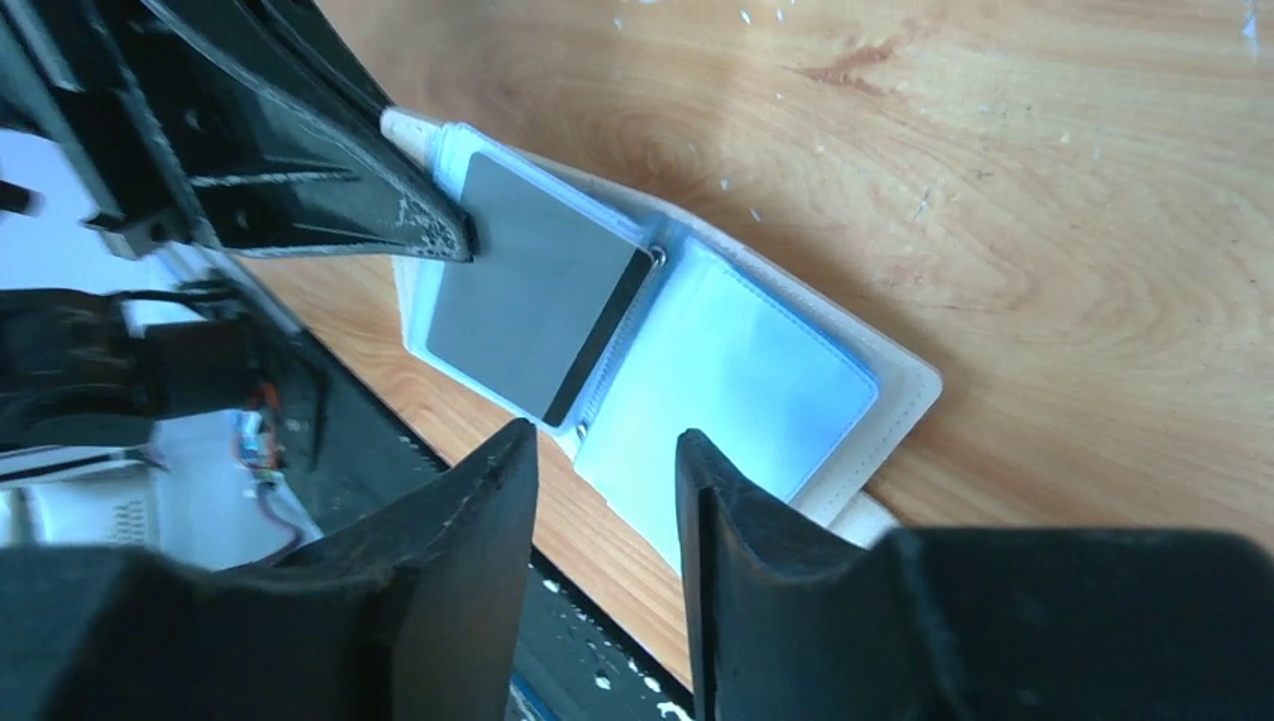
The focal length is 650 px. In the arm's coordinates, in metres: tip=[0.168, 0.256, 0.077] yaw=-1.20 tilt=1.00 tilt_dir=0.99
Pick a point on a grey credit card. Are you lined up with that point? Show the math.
Grey credit card: pixel (532, 301)
Where the gripper would land, going straight down: (703, 409)
Gap right in the image: about -0.044 m
Gap up in the image: about 0.029 m
Image right, in the arm's axes = (cos(yaw), sin(yaw)) = (cos(-1.20), sin(-1.20)) = (0.362, -0.932)
Image up, in the arm's axes = (-sin(yaw), cos(yaw)) = (0.932, 0.362)
Move = gap right * image right + gap up * image up = -0.044 * (0.362, -0.932) + 0.029 * (0.932, 0.362) = (0.011, 0.052) m
New position = tip + move = (0.168, 0.256) + (0.011, 0.052) = (0.179, 0.308) m
Length of the move = sqrt(0.011^2 + 0.052^2) = 0.053 m
Lined up (within 0.02 m)? 0.053 >= 0.02, so no
